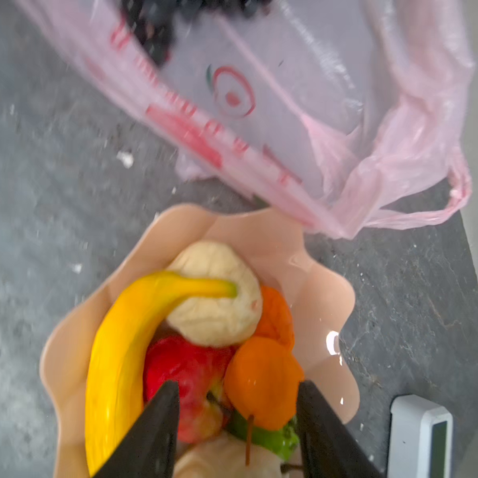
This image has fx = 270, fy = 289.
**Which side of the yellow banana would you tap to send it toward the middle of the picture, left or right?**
left

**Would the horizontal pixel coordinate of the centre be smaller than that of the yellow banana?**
no

